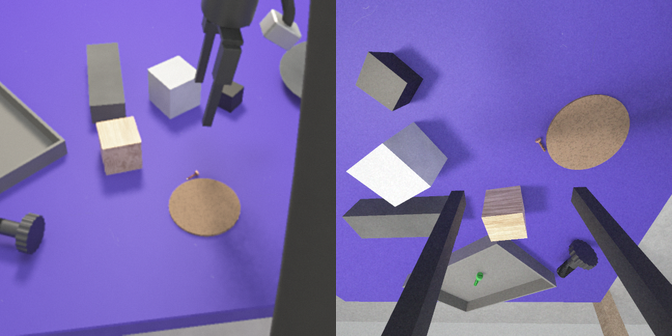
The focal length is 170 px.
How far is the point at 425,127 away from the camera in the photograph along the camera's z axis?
19.8 centimetres

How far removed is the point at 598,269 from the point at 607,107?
0.368 meters

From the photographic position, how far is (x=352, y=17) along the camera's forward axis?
144mm

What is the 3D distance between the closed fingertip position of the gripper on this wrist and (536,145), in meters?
0.109

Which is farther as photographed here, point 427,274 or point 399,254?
point 399,254

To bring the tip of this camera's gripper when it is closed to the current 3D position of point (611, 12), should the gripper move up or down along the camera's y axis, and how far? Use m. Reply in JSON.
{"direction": "up", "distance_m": 0.147}

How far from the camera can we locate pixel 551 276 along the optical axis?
1.213ft

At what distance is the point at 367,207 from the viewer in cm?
25.0

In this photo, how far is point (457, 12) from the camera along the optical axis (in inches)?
5.54

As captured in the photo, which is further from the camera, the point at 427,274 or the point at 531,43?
the point at 531,43

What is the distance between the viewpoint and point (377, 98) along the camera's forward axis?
5.88 inches

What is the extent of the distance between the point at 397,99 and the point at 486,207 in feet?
0.497

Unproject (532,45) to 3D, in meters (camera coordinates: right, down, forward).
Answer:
(0.027, -0.111, 0.152)

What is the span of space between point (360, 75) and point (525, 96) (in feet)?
0.484

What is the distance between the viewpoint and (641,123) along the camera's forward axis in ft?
0.620

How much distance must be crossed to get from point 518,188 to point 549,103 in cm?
11.9

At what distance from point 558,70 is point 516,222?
0.577 ft

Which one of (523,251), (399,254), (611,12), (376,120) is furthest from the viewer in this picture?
(399,254)

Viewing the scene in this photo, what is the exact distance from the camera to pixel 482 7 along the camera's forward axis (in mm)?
138

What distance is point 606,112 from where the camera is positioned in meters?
0.179

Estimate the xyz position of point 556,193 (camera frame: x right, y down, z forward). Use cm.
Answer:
(7.8, 3.8, 25.1)

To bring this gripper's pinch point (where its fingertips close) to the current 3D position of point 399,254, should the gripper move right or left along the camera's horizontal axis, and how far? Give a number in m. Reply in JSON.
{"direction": "left", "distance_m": 0.235}

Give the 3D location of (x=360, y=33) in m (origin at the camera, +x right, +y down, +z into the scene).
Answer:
(-0.129, -0.121, 0.150)

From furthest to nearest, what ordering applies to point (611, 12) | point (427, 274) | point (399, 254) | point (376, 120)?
point (399, 254)
point (376, 120)
point (611, 12)
point (427, 274)

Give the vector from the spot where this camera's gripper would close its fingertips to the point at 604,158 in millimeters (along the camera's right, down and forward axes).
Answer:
(117, -30, 98)

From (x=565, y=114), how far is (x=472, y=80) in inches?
4.11
